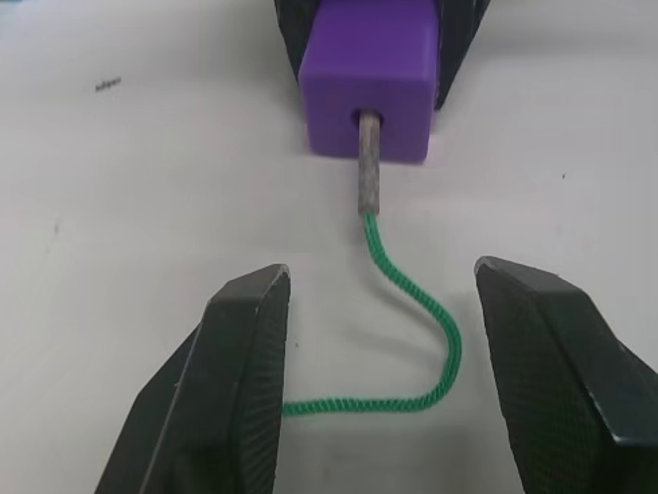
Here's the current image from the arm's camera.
**If I'm looking through this camera, how far away is point <292, 135>? Tell me briefly.**
Estimated at 13.5 cm.

**If I'm looking through this camera, how far away is point <400, 298>? Tell me briefly.**
Estimated at 11.3 cm.

**If I'm looking through this camera, how far away is point <538, 155>? Tell me briefly.**
Estimated at 12.8 cm.

**If I'm looking through this camera, how far away is point <311, 62>? Tell me briefly.**
Estimated at 10.9 cm.

**If I'm looking through this camera, how far away is point <583, 182>? Tell me briefly.**
Estimated at 12.4 cm.

**If I'm looking through this camera, how far away is point <365, 124>? Tell me briefly.**
Estimated at 11.7 cm.

**If I'm looking through this camera, how far away is point <368, 342>? Tell me briefly.**
Maybe 10.8 cm.

